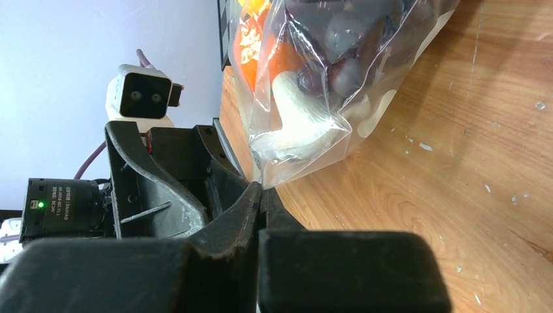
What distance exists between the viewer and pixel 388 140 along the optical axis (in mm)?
184

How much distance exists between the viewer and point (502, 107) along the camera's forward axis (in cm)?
12.3

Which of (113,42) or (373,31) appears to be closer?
(373,31)

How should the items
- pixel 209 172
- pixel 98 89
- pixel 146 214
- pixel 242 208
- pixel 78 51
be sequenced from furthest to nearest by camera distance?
pixel 98 89, pixel 78 51, pixel 209 172, pixel 146 214, pixel 242 208

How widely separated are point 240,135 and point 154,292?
47.1 centimetres

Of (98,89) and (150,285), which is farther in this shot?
(98,89)

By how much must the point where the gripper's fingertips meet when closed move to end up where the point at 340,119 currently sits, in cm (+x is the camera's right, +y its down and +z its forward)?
(4.3, -3.8, 0.5)

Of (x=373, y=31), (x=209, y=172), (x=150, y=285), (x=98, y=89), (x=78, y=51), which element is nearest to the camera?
(x=150, y=285)

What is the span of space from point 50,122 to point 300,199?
590 millimetres

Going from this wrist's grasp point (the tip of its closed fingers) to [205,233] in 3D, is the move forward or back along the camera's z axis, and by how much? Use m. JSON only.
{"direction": "back", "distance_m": 0.067}

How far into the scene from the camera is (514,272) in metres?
0.120

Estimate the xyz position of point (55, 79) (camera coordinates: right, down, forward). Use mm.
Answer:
(-434, -151, 552)

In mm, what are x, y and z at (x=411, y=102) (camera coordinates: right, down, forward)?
(83, -32, 167)

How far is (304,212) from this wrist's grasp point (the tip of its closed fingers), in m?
0.152

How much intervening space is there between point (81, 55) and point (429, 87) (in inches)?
24.82

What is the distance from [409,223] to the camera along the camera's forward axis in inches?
6.70

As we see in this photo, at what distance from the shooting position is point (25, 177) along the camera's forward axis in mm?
622

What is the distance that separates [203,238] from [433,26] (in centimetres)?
14.7

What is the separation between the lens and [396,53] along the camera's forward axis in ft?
0.478

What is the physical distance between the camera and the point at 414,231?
0.548ft

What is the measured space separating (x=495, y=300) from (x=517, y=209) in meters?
0.044

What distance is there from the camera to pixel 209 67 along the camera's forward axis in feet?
2.102

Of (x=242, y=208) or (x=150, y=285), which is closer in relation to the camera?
(x=150, y=285)

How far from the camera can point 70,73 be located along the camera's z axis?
0.555m

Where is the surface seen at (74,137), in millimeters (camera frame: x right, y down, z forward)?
(-445, -38, 617)

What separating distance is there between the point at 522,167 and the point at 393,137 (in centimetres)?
7.1

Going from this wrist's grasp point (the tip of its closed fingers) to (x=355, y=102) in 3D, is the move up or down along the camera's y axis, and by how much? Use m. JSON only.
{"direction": "up", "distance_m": 0.047}
